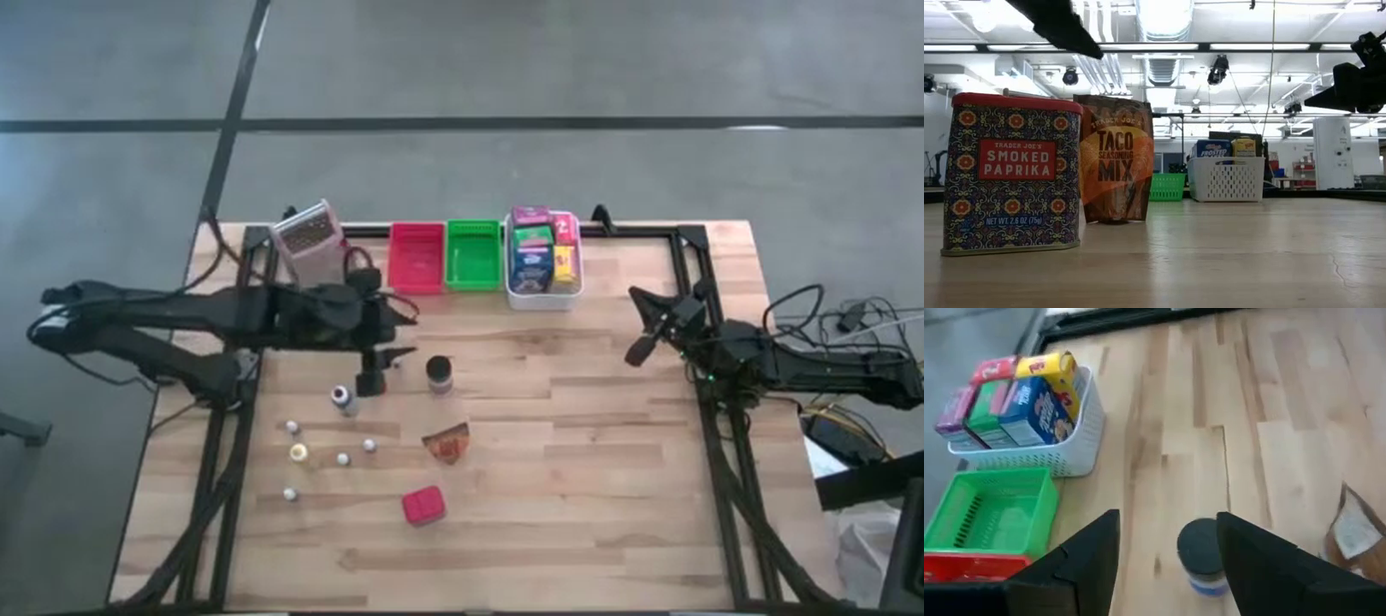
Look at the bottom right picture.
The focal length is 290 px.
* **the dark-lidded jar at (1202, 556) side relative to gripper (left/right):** right
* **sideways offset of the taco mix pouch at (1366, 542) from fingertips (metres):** 0.17 right
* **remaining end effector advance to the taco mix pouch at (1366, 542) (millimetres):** 97
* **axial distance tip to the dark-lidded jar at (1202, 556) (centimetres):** 9
